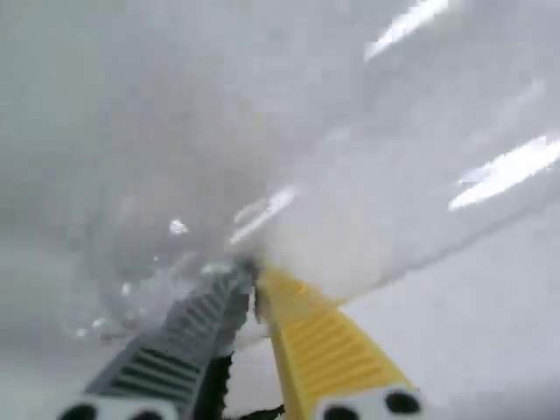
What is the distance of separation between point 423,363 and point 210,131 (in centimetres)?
14.5

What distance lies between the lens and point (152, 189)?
0.332ft

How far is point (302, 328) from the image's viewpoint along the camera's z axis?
0.106 m

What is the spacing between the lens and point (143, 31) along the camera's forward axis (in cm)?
7.8

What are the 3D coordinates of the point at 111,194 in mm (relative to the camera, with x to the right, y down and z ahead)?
(-41, -3, 101)

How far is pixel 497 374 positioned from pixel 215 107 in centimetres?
17.9

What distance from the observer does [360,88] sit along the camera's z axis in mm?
89

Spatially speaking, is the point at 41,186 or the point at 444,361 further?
the point at 444,361

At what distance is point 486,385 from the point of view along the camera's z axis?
0.620 ft

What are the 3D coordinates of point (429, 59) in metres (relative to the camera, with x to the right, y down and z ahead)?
(0.034, -0.032, 0.086)

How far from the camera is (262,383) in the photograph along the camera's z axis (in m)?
0.169

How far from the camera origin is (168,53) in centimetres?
8.1

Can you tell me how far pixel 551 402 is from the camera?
0.702 feet

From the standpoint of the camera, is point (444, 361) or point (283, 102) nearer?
point (283, 102)

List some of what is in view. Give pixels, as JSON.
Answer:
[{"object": "blurred clear bottle", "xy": [157, 262]}]

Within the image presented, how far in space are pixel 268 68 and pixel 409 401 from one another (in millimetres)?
71

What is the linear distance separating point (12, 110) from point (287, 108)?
0.060 m

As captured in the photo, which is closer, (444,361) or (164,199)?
(164,199)
